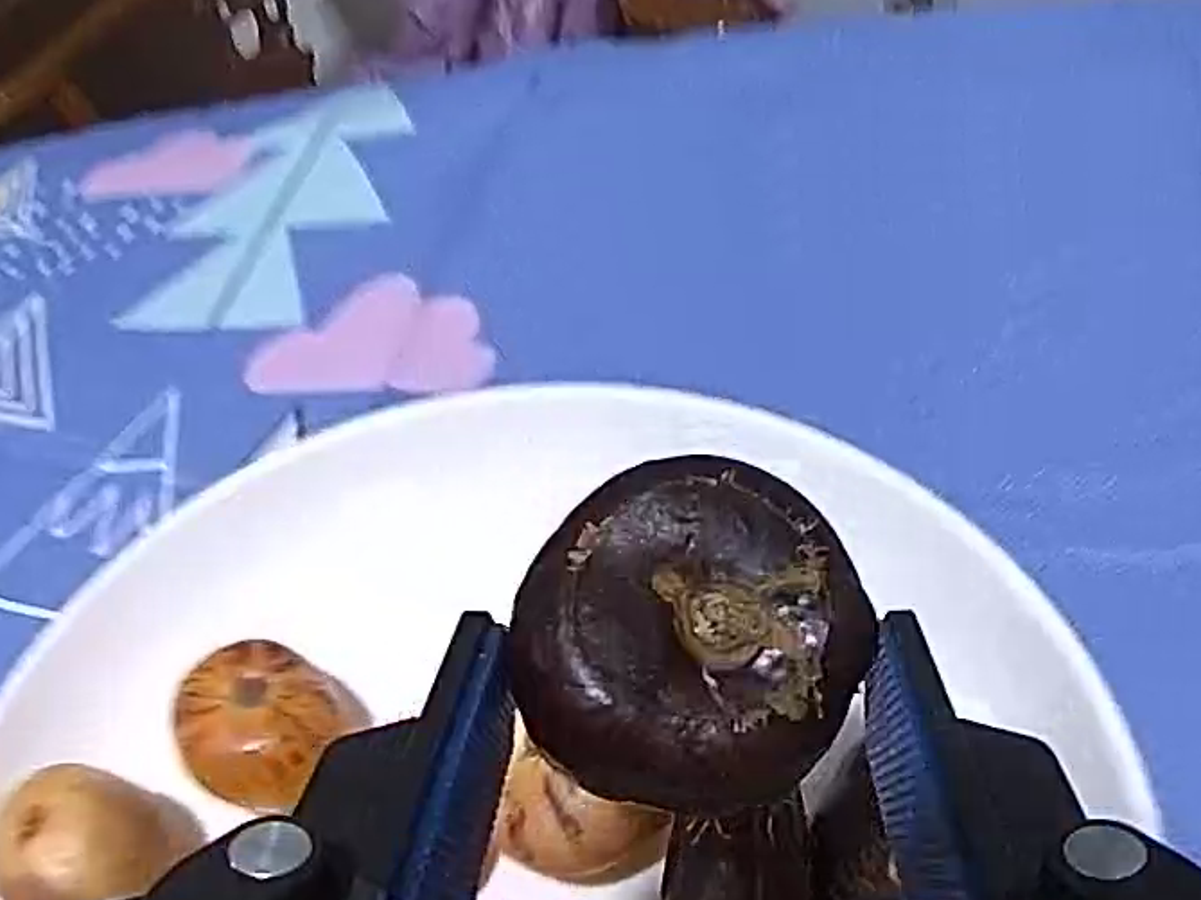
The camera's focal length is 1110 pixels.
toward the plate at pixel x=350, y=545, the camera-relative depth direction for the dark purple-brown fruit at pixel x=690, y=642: farther
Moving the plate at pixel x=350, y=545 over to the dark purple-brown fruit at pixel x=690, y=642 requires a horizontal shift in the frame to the right.
